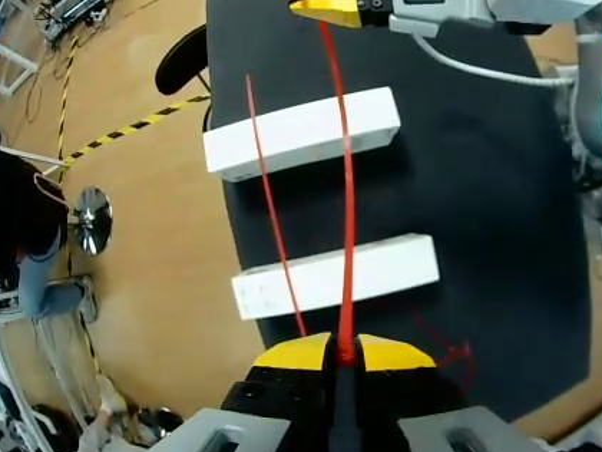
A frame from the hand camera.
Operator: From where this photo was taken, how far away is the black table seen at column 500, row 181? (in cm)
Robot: About 46.6 centimeters
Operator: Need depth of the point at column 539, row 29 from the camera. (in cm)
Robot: About 12.9 centimeters
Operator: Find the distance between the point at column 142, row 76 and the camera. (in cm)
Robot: About 142.2 centimeters
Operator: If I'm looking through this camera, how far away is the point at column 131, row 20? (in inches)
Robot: About 57.3 inches
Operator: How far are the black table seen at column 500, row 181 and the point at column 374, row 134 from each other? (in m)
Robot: About 0.272 meters
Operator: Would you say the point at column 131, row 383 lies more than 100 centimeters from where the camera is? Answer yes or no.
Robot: Yes
